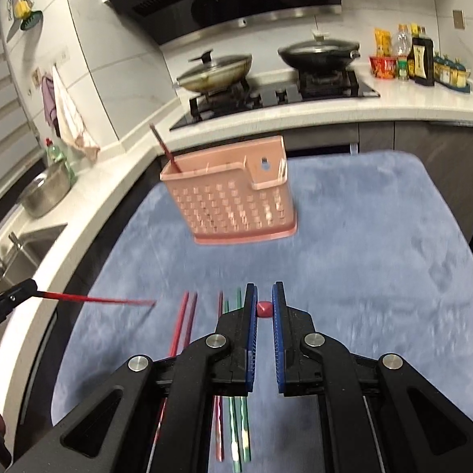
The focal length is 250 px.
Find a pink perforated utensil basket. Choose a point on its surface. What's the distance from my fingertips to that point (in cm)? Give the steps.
Where the fingertips would meet: at (267, 299), depth: about 12.9 cm
Pink perforated utensil basket: at (231, 194), depth: about 36.0 cm
Ahead = object depth - fingertip depth = 36.0 - 12.9 = 23.1 cm
Right of the fingertips: about -5.1 cm
Down from the fingertips: about -8.8 cm
Total distance = sqrt(ahead^2 + right^2 + down^2) = sqrt(23.1^2 + (-5.1)^2 + (-8.8)^2) = 25.2 cm
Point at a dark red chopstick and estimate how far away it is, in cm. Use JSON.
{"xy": [174, 165], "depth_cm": 39.0}
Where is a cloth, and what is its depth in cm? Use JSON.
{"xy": [382, 267], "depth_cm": 32.9}
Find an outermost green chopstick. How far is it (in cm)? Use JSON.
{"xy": [231, 401], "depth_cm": 24.5}
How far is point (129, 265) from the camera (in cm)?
45.0
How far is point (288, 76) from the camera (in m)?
1.066
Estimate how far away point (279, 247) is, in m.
0.401
